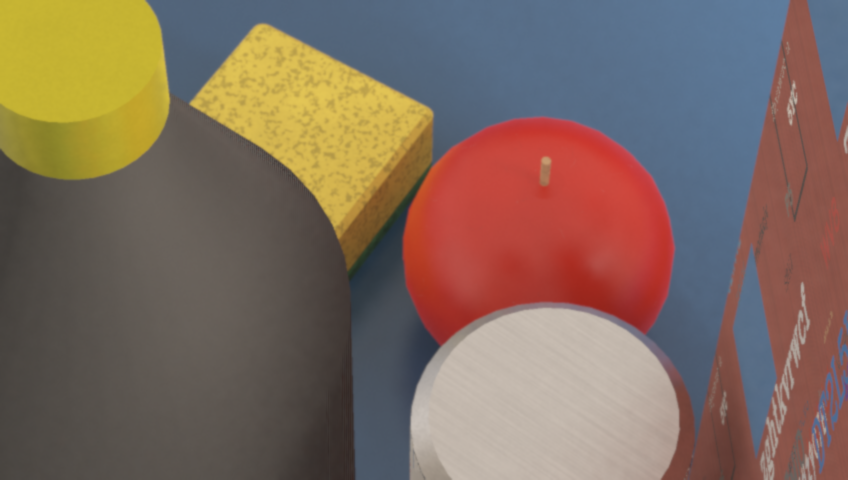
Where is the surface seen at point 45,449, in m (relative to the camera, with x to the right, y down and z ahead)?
(-0.066, 0.036, 0.440)

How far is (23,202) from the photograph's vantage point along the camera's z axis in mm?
418

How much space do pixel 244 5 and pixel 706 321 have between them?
182 millimetres

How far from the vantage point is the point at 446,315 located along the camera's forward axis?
690 millimetres

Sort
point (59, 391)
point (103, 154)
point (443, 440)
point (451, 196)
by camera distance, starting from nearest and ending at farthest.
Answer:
point (103, 154), point (59, 391), point (443, 440), point (451, 196)

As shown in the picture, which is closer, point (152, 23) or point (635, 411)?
point (152, 23)

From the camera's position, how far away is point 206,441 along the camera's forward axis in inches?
17.49

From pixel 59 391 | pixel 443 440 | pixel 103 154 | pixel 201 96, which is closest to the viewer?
pixel 103 154

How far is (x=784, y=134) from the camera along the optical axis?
51.8 centimetres

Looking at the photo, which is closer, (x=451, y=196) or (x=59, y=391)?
(x=59, y=391)

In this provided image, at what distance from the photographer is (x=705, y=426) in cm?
64.3

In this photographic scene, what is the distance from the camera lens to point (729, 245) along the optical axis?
0.755 m

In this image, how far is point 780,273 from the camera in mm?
532

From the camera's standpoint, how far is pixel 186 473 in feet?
1.461

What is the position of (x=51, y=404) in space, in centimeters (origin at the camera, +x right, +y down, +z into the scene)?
(-6.4, 2.8, 43.6)

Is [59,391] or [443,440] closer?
[59,391]

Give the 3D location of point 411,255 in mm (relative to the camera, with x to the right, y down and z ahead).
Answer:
(-3, 4, 699)

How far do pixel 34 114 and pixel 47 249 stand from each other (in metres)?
0.032

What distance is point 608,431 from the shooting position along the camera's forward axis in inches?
22.91

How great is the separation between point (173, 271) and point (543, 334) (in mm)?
183

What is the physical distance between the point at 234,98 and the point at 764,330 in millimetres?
237

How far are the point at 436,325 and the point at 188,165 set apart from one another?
276 mm

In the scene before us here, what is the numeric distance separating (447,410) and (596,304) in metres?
0.106
